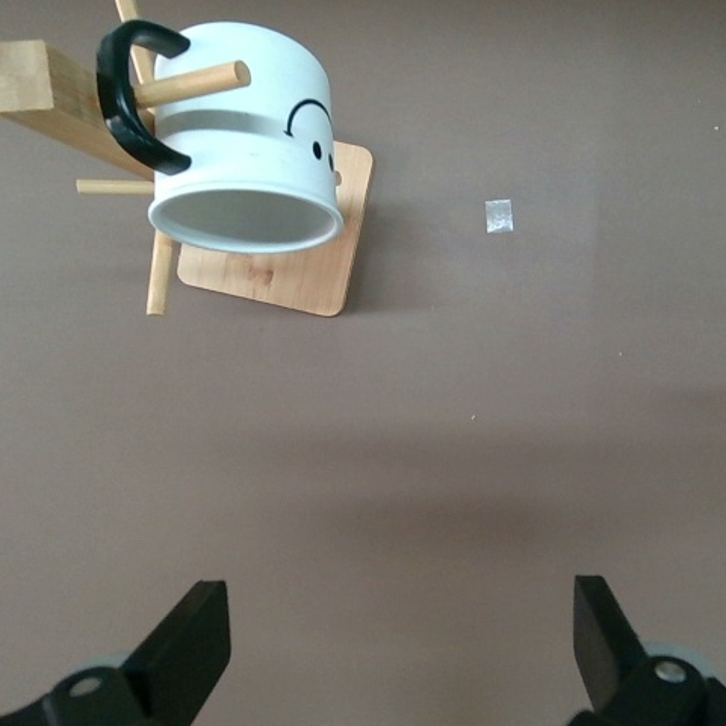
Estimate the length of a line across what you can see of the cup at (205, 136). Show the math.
Real size ≈ 10.2 cm
Endpoints: (122, 145), (331, 123)
Apparent size = √((331 - 122)² + (145 - 123)²) = 210 px
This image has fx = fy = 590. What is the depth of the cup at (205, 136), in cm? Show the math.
Depth = focal length · real size / apparent size = 590 · 10.2 / 210 = 28.7 cm
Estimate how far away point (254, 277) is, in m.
0.561
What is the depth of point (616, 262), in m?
0.555
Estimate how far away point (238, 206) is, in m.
0.321
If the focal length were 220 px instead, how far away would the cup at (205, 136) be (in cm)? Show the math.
Depth = focal length · real size / apparent size = 220 · 10.2 / 210 = 10.7 cm
